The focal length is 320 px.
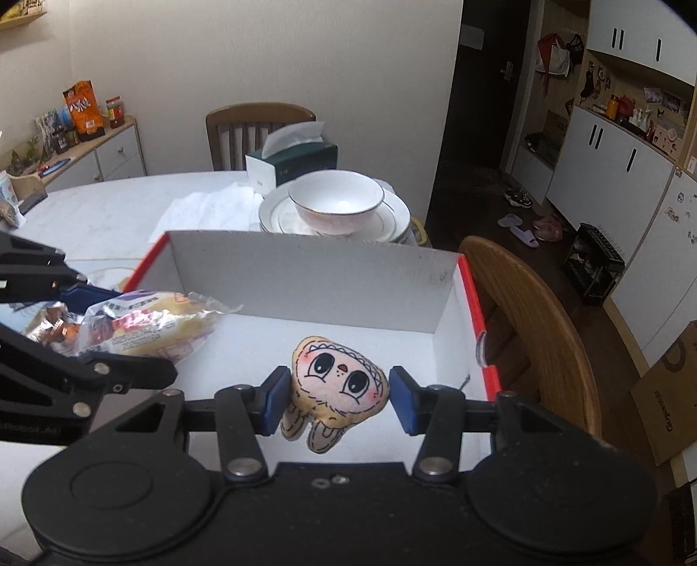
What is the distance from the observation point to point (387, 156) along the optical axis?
1.218 m

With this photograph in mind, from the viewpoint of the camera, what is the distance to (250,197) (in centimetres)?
52.7

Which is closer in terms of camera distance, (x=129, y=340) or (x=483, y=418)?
(x=483, y=418)

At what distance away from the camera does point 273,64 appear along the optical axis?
944mm

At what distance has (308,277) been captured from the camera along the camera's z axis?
0.302 metres

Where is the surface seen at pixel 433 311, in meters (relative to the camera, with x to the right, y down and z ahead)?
(0.092, 0.014, 0.316)

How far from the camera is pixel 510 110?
90.22 inches

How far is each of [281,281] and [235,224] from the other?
0.218 meters

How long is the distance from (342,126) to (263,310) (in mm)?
1047

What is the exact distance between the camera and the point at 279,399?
0.380 feet

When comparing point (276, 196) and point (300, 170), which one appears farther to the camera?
point (300, 170)

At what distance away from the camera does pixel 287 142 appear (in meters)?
0.502

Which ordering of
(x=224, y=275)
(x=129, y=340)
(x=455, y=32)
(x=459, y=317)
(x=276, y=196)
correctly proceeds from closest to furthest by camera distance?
1. (x=129, y=340)
2. (x=459, y=317)
3. (x=224, y=275)
4. (x=276, y=196)
5. (x=455, y=32)

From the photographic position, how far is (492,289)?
443mm

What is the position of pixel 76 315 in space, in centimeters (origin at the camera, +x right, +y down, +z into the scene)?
(-15.0, 1.0, 13.8)

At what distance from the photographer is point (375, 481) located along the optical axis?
54 millimetres

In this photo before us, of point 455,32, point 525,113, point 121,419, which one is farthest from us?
point 525,113

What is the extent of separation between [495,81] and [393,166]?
1.953 metres

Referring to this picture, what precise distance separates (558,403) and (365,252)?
274 millimetres

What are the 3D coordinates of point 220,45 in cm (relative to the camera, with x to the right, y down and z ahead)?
(-44.6, -93.2, 86.7)

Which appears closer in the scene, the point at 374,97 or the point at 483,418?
the point at 483,418

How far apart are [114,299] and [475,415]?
17.0 centimetres

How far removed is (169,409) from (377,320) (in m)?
0.270
